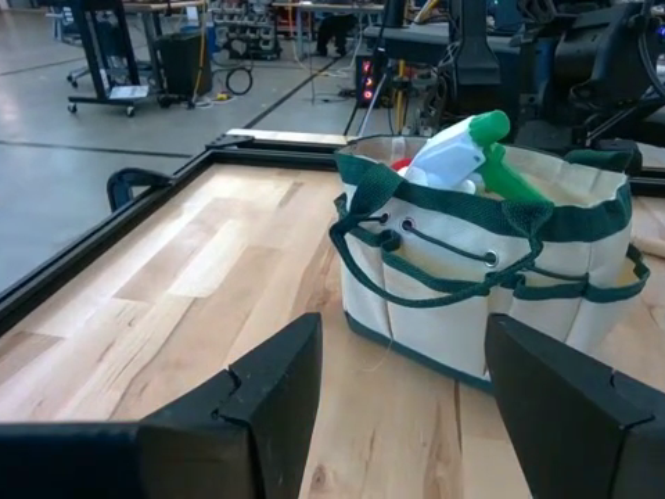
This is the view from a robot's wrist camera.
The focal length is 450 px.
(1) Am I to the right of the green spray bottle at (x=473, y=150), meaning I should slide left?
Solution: no
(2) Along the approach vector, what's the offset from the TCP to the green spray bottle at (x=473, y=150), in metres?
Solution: about 0.171 metres
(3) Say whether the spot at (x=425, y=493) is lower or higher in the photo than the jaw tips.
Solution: lower
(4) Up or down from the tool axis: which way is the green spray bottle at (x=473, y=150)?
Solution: up
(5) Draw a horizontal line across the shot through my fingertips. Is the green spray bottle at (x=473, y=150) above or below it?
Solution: above
